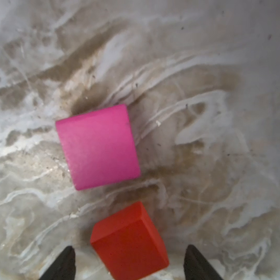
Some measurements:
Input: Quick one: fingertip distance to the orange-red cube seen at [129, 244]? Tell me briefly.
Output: 1.4 centimeters, roughly.
